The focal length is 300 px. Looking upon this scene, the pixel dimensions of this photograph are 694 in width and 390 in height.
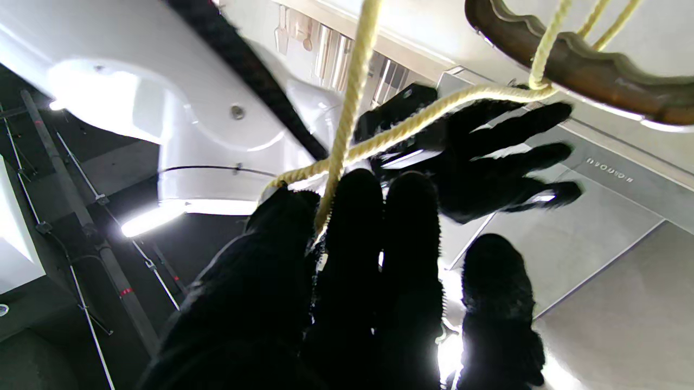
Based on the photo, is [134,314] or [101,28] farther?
[134,314]

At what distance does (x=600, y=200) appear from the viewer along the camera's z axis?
385 millimetres

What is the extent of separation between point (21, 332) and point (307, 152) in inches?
138.58

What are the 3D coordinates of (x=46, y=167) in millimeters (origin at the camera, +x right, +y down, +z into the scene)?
(-3049, -457, 3064)

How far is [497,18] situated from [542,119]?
0.133 m

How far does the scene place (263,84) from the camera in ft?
0.450

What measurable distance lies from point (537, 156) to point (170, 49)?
26.1cm

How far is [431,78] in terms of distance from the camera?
18.68 inches

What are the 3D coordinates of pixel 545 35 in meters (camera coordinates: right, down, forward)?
(0.091, -0.076, 0.128)

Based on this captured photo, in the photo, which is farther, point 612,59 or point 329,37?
point 329,37

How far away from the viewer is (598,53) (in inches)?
4.74

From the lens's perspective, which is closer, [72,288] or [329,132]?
[329,132]

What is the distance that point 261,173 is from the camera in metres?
0.165

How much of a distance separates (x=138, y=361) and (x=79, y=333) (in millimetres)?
629

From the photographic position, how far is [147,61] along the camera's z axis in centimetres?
12.0

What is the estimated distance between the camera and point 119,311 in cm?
271.6

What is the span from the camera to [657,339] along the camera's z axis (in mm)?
398
